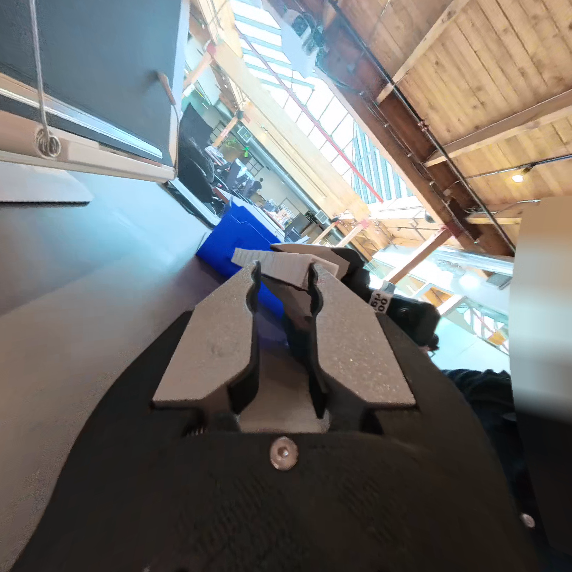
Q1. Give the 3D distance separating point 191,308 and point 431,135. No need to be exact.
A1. About 3.9 m

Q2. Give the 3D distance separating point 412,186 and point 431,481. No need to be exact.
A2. About 5.0 m

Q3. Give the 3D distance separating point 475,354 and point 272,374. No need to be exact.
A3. About 5.0 m

